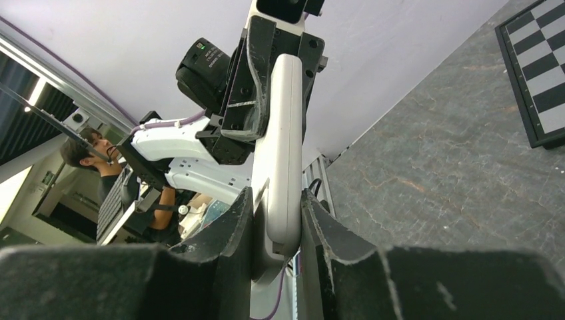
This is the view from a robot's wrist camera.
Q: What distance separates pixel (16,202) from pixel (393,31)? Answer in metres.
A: About 5.67 m.
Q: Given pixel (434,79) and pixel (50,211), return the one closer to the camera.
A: Pixel (434,79).
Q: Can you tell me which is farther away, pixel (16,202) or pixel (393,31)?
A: Pixel (16,202).
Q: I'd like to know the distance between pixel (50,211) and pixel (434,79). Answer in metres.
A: About 5.65 m.
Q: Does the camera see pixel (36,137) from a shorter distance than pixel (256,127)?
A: No.
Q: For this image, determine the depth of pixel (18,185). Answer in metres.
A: About 4.28 m.
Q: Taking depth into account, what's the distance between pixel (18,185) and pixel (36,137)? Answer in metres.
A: About 0.83 m.
